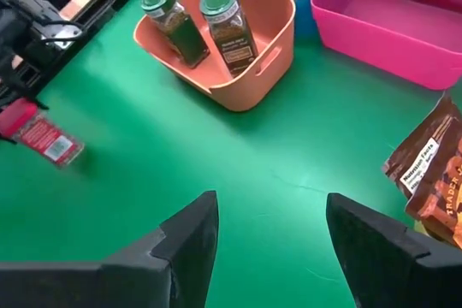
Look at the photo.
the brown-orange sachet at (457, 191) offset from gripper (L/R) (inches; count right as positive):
6
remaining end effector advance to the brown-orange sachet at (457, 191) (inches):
3
